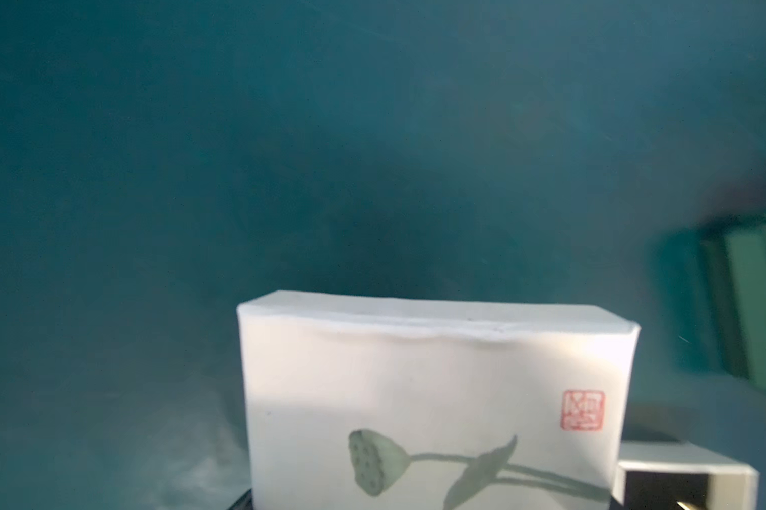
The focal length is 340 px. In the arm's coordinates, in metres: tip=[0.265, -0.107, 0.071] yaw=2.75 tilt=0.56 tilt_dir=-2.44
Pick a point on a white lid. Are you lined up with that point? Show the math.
White lid: at (434, 416)
Where the gripper would land: (420, 484)
Gap right in the image ≈ -0.004 m
Gap up in the image ≈ 0.026 m
Image right, in the arm's axes = (cos(yaw), sin(yaw)) = (cos(2.75), sin(2.75)) = (-0.924, 0.382)
Image up, in the arm's axes = (-sin(yaw), cos(yaw)) = (-0.382, -0.924)
Move = gap right · image right + gap up · image up = -0.004 · (-0.924, 0.382) + 0.026 · (-0.382, -0.924) = (-0.006, -0.026) m
Goal = tip + move = (0.265, -0.107) + (-0.006, -0.026) = (0.259, -0.133) m
Length of the move = √((-0.006)² + (-0.026)²) = 0.027 m
Lined up (within 0.02 m)? 0.027 ≥ 0.02, so no
